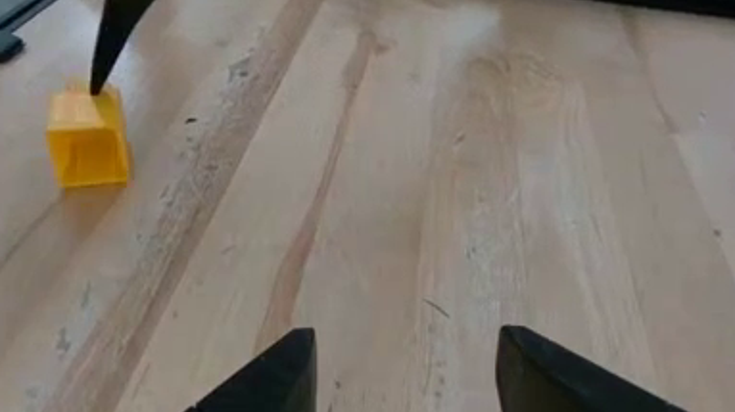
Query: Measure the orange dotted die seen at (x=87, y=142) for me, longest side. Give it in centimeters. A rough figure will do. Tell me briefly.
Result: It measures roughly 5 cm.
Query: the orange dotted die seen at (x=87, y=142) how wide
Give it in centimeters. A rough figure will do. Tell me briefly.
Result: My estimate is 3 cm.
